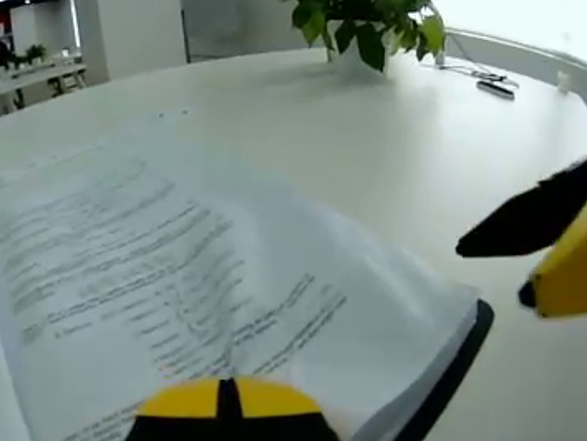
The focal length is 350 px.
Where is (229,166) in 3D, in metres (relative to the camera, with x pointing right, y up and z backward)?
(-0.053, 0.046, -0.289)

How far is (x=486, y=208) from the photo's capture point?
0.250 meters

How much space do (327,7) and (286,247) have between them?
0.652 meters

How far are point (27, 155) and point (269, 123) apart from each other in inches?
12.80

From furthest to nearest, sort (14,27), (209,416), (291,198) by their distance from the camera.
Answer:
1. (14,27)
2. (291,198)
3. (209,416)

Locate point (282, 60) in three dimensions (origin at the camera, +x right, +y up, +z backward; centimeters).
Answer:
(-1.8, 47.7, -96.9)

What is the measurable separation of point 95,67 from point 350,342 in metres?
2.959

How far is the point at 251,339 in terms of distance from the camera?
0.440 feet

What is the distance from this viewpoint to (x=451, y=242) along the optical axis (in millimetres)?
211

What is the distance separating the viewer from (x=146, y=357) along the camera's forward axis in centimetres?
12.3

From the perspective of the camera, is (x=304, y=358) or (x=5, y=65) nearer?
(x=304, y=358)

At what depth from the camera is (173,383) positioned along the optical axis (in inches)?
4.46

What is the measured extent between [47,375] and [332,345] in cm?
11.8

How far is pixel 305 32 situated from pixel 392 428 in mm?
837

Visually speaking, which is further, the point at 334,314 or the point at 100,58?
the point at 100,58

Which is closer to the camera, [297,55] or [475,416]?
[475,416]

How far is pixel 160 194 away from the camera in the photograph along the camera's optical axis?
240mm

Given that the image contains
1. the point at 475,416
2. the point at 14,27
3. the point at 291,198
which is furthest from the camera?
the point at 14,27

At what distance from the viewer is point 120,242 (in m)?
0.187

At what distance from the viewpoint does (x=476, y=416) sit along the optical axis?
4.41 inches

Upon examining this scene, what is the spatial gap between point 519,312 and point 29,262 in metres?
0.285

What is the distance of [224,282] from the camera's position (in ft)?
0.534

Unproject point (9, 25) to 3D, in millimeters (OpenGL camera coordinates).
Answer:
(-4870, 3613, -3941)
